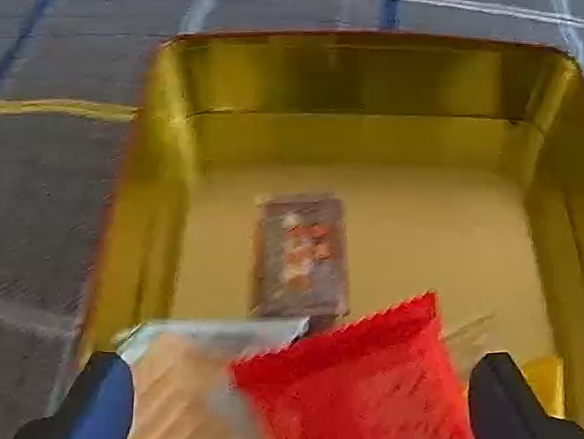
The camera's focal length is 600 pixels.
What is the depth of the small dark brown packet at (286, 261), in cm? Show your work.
Actual size ≈ 3.2 cm
Edge pixels: (253, 261), (346, 261)
Apparent size = 346 - 253 = 93 px
Depth = focal length × actual size / apparent size = 600 × 3.2 / 93 = 20.6 cm
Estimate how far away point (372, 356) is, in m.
0.159
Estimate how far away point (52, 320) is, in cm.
21.9
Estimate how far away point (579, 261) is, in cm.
22.9
